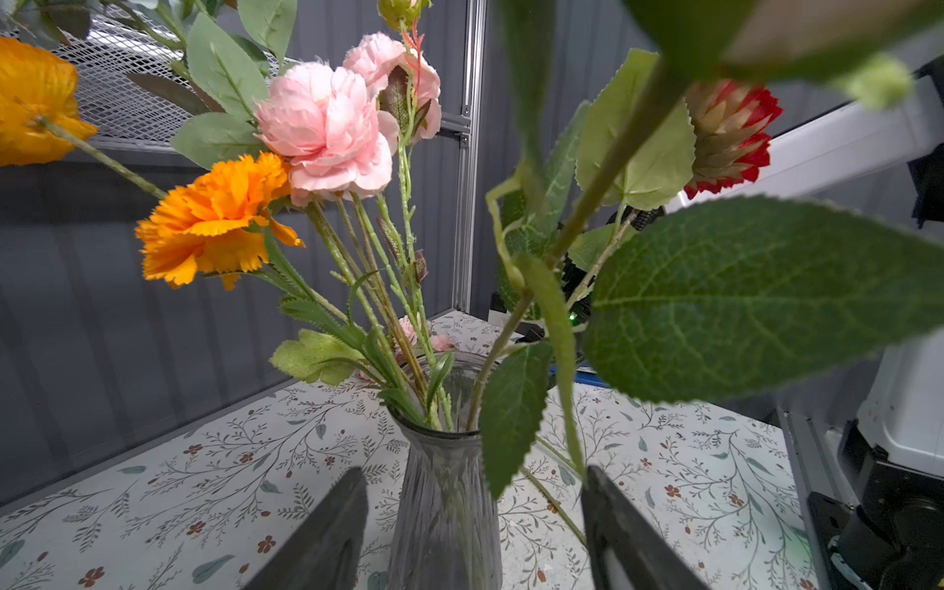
Which side edge of the image is the rose at (322, 124) not close to, right or left?
=> right
To bring the rose at (322, 124) to the middle of the view, should the viewport pan left or right?
=> left
